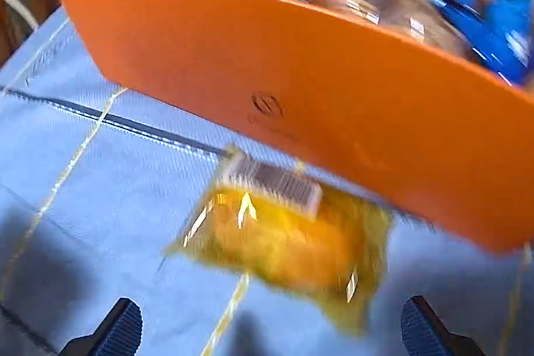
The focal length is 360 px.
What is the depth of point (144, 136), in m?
0.240
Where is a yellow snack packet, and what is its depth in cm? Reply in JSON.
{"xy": [294, 237], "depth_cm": 16.4}
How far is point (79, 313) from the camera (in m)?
0.190
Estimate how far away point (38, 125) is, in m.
0.256
